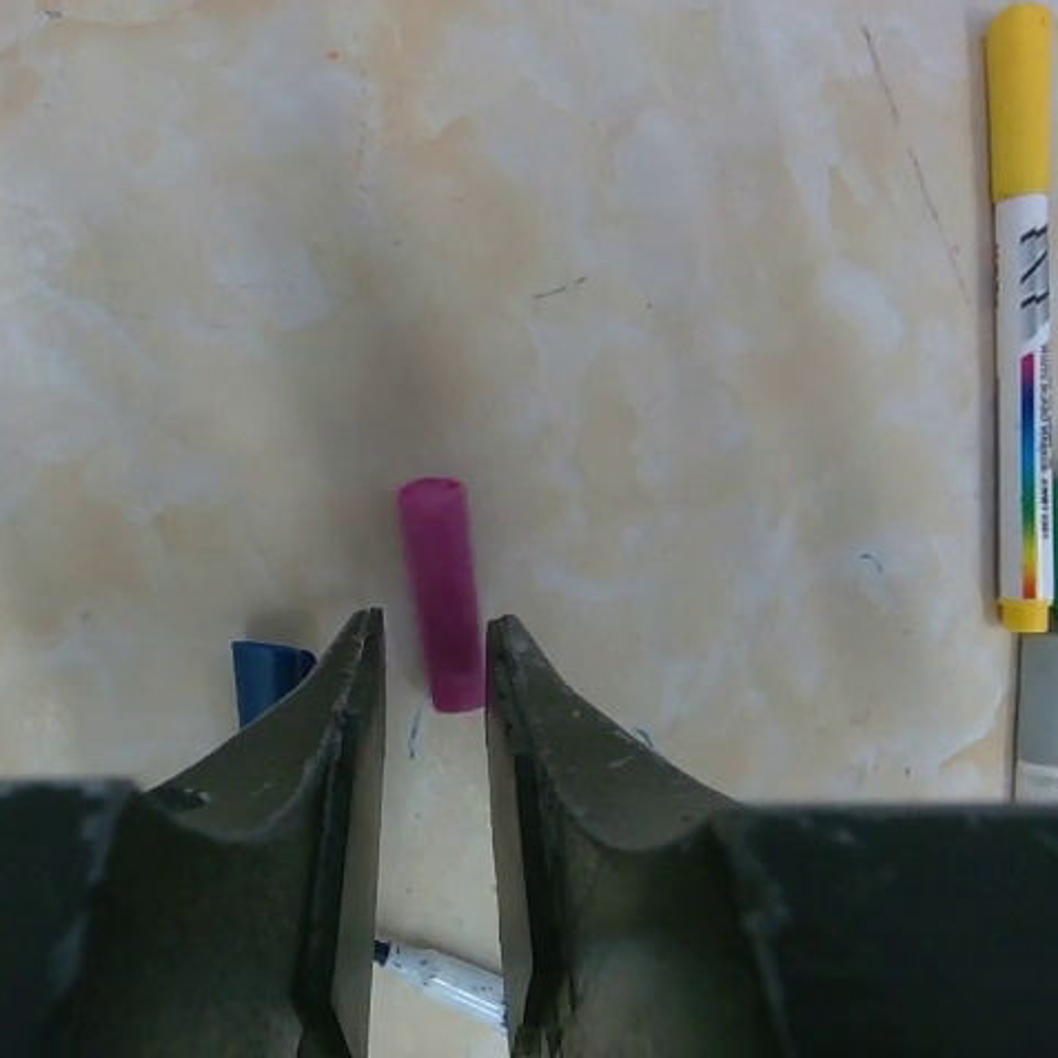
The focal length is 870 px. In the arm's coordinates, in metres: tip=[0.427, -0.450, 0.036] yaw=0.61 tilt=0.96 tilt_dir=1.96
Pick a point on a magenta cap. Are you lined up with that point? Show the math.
Magenta cap: pixel (431, 502)
Where the gripper would land if lowered vertically: (425, 634)
Gap right in the picture ≈ 0.000 m
Gap up in the picture ≈ 0.023 m
Picture right, in the arm's axes = (cos(yaw), sin(yaw)) = (cos(0.61), sin(0.61)) = (0.820, 0.573)
Picture up, in the arm's axes = (-sin(yaw), cos(yaw)) = (-0.573, 0.820)
Move = gap right × picture right + gap up × picture up = 0.000 × (0.820, 0.573) + 0.023 × (-0.573, 0.820) = (-0.013, 0.019) m
Target = tip + move = (0.427, -0.450) + (-0.013, 0.019) = (0.414, -0.431) m
Distance to move = √((-0.013)² + 0.019²) = 0.023 m
Lined up (within 0.02 m)? 0.023 ≥ 0.02, so no
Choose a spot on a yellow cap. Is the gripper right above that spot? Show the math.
Yellow cap: pixel (1023, 32)
Where the gripper would land if lowered vertically: (425, 634)
Gap right in the picture ≈ 0.137 m
Gap up in the picture ≈ 0.131 m
Picture right, in the arm's axes = (cos(yaw), sin(yaw)) = (cos(0.61), sin(0.61)) = (0.820, 0.573)
Picture up, in the arm's axes = (-sin(yaw), cos(yaw)) = (-0.573, 0.820)
Move = gap right × picture right + gap up × picture up = 0.137 × (0.820, 0.573) + 0.131 × (-0.573, 0.820) = (0.037, 0.186) m
Target = tip + move = (0.427, -0.450) + (0.037, 0.186) = (0.464, -0.264) m
Distance to move = √(0.037² + 0.186²) = 0.190 m
Lined up (within 0.02 m)? 0.190 ≥ 0.02, so no
